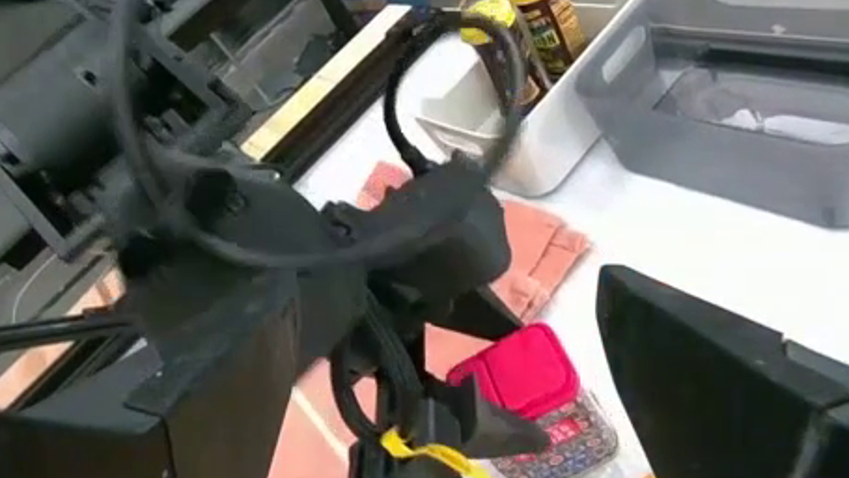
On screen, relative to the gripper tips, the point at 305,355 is lower.
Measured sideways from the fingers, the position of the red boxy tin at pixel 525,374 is 5 centimetres to the right.
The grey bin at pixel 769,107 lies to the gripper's right.
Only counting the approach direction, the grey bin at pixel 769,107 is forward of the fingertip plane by 34 centimetres.
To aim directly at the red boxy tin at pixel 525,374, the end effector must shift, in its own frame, down.
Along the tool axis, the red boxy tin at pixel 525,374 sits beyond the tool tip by 16 centimetres.
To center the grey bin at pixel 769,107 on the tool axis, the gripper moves 26 centimetres to the right and 4 centimetres down.
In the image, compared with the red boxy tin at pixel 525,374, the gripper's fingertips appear higher.
